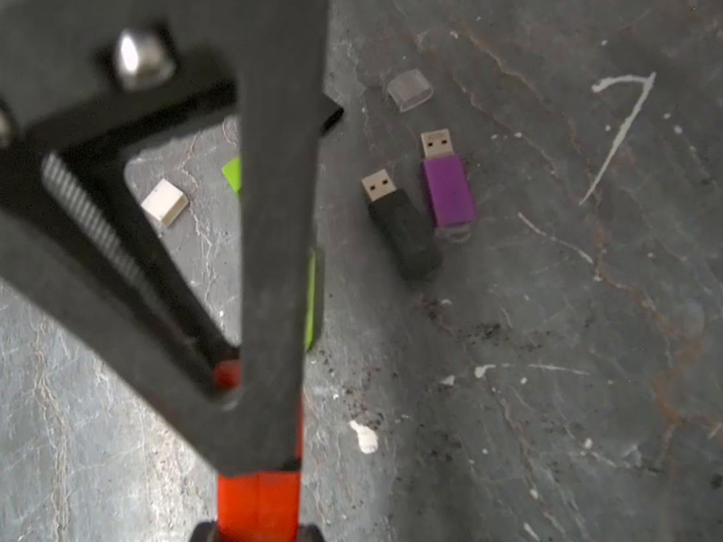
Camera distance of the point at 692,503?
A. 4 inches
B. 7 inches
B. 7 inches

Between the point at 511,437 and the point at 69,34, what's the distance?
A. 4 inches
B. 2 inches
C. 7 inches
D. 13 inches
C. 7 inches

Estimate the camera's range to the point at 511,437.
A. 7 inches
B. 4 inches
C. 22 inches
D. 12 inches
A. 7 inches

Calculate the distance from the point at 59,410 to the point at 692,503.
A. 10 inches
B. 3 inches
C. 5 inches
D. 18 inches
A. 10 inches

